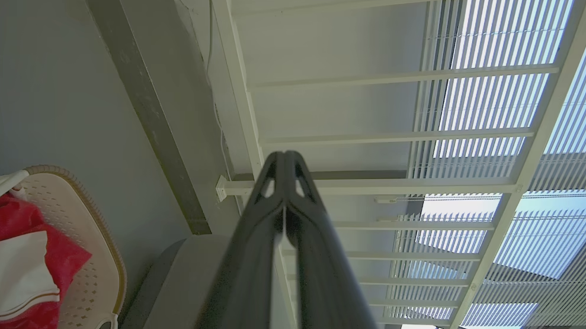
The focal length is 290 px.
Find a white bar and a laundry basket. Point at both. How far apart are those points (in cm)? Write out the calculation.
White bar: at (441, 74), depth ≈ 71.1 cm
Laundry basket: at (93, 299), depth ≈ 45.1 cm
Difference across the image ≈ 82.0 cm
Depth difference = 71.1 - 45.1 = 26.0 cm
Total distance = √(difference across the image² + depth difference²) = √(82.0² + 26.0²) = 86.0 cm
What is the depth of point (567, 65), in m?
0.642
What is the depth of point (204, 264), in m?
0.656
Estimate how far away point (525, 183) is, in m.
0.855
